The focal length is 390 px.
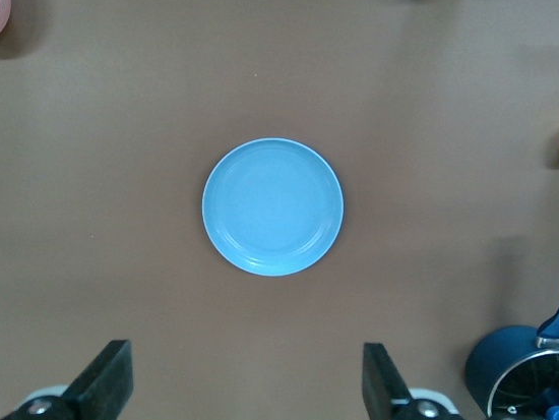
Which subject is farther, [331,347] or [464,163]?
[331,347]

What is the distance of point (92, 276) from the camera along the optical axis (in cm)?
60.4

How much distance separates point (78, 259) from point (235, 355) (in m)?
0.287

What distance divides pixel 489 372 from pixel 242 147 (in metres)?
0.490

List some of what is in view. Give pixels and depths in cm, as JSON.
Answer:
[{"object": "blue plate", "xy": [272, 207], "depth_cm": 57.9}]

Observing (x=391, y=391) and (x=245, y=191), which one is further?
(x=245, y=191)

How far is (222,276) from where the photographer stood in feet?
1.989

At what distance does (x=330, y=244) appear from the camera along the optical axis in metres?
0.578

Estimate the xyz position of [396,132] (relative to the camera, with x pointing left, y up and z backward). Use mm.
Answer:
(-168, 111, -564)

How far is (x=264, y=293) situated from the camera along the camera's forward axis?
0.613 m

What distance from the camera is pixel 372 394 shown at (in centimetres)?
13.2

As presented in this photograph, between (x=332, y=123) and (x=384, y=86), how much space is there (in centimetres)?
8.7

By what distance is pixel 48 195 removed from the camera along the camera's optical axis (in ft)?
1.891

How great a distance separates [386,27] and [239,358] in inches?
21.35

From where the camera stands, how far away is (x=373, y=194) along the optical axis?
1.910 feet

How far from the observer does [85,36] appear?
1.743 ft

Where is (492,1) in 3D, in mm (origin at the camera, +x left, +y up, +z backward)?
(-288, 282, -528)

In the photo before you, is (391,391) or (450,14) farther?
(450,14)
